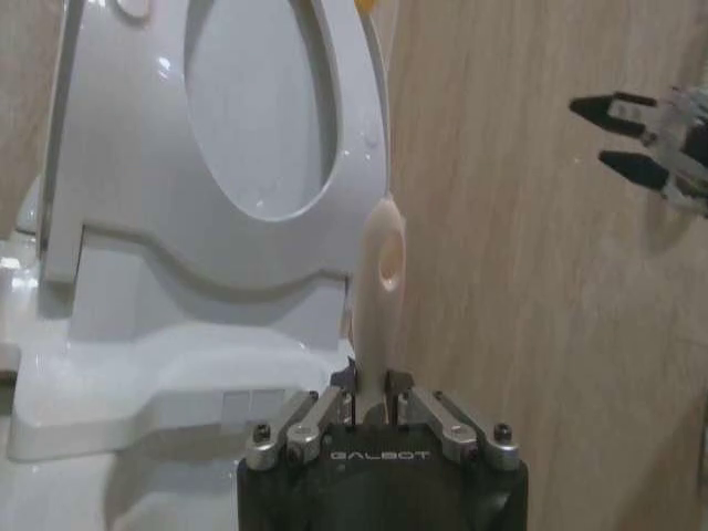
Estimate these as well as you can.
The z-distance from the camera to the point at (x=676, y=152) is 28.2 cm.
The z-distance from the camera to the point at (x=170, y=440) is 35.3 cm.
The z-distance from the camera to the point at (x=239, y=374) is 38.7 cm.
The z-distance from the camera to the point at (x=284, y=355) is 44.7 cm.
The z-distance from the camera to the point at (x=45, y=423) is 26.1 cm.
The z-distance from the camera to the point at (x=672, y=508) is 48.9 cm.
